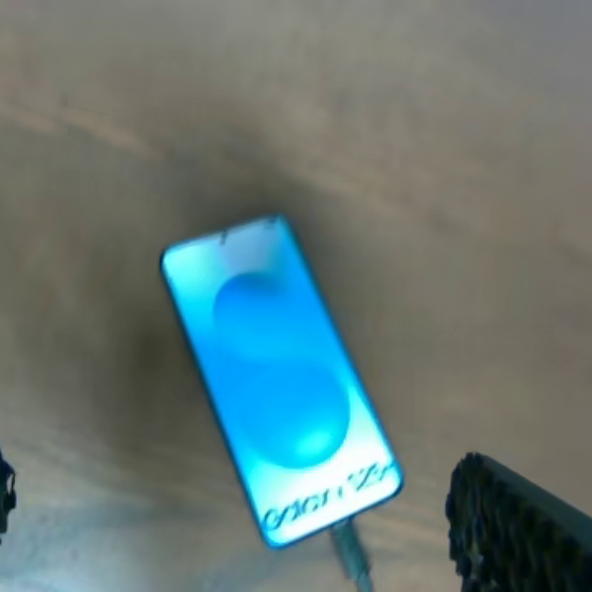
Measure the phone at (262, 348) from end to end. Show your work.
Real size ≈ 15.4 cm
Endpoints: (211, 235), (339, 518)
Size in pixels = sqrt((339 - 211)^2 + (518 - 235)^2) = 311 px
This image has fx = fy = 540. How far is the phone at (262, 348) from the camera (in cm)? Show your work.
Depth = focal length * real size / size in pixels = 540 * 15.4 / 311 = 26.7 cm
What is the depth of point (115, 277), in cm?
28.2
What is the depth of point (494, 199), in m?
0.330
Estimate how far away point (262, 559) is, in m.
0.247
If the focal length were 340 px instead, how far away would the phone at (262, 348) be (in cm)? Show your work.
Depth = focal length * real size / size in pixels = 340 * 15.4 / 311 = 16.8 cm
